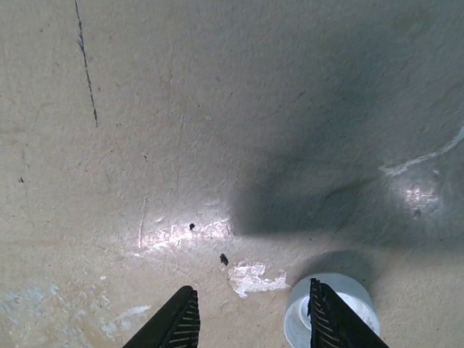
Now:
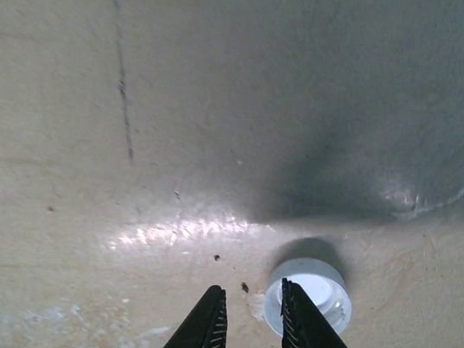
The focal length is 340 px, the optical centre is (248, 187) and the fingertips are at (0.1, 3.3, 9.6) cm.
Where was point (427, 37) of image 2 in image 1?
out of view
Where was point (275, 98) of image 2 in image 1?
[240, 42]
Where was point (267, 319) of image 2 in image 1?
[250, 294]
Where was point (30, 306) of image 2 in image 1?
[10, 286]
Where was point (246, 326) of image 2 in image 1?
[229, 304]
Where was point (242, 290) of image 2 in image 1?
[221, 262]
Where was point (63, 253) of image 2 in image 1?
[37, 228]
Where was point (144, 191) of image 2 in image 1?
[113, 155]
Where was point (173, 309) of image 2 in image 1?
[151, 285]
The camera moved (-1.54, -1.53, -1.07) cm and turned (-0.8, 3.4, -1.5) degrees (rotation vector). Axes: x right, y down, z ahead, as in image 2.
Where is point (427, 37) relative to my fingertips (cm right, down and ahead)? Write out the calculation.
In image 1: out of view, so can't triangulate
Depth ≈ 9.6 cm
Right of the camera = (x − centre x) × depth / focal length = (427 − 248) × 9.6 / 340 = 5.1 cm
Down from the camera = (y − centre y) × depth / focal length = (37 − 187) × 9.6 / 340 = -4.2 cm
Offset = (right, down, depth) − fingertips = (5.1, -4.2, 9.6) − (0.1, 3.3, 9.6) = (5.0, -7.5, 0.0) cm
Between the fingers? no
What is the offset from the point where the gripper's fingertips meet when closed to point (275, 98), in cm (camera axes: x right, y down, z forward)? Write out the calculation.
In image 1: (240, 42)
Lens distortion: small
Corrected for the turn = (240, 42) rotated by (0.8, -3.4, 1.5) degrees = (224, 36)
Shift in y = 36 − 98 = -62 px
Pixels from centre = 36 − 187 = -151 px
Depth = (focal length × move down − pixels from centre × move ahead) / shift = (340 × (-1.53) − (-151) × (-1.07)) / (-62) = (-520.2 − 161.57) / (-62) = -681.77 / (-62) = 11.0 cm
Right of the camera = (x − centre x) × depth / focal length = (275 − 248) × 11.0 / 340 = 0.9 cm
Down from the camera = (y − centre y) × depth / focal length = (98 − 187) × 11.0 / 340 = -2.9 cm
Offset = (right, down, depth) − fingertips = (0.9, -2.9, 11.0) − (0.1, 3.3, 9.6) = (0.8, -6.2, 1.4) cm
Between the fingers? no
